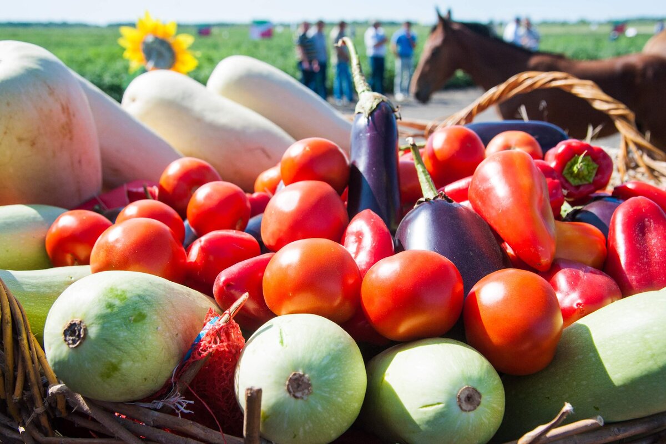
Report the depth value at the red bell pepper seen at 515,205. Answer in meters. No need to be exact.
Approximately 0.66 m.
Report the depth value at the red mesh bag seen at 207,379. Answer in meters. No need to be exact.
Approximately 0.58 m.
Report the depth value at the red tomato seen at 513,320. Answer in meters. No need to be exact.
Approximately 0.56 m.
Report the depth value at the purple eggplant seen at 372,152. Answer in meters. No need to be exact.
Approximately 0.75 m.
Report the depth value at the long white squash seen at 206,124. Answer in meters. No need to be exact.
Approximately 1.04 m.
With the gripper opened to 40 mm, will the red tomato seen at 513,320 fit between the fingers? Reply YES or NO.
NO.
